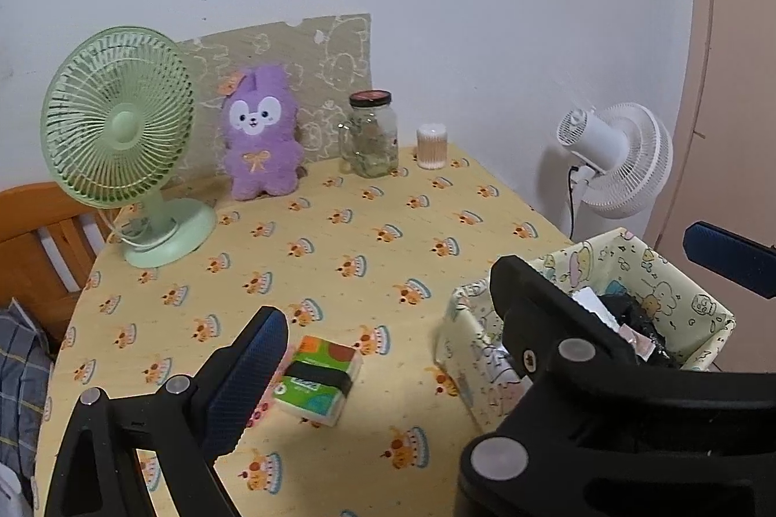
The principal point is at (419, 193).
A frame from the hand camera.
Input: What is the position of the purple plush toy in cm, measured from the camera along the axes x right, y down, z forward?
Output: [-26.9, -15.4, 51.7]
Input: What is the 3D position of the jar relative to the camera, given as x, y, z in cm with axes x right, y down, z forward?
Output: [-9.6, -11.1, 58.6]
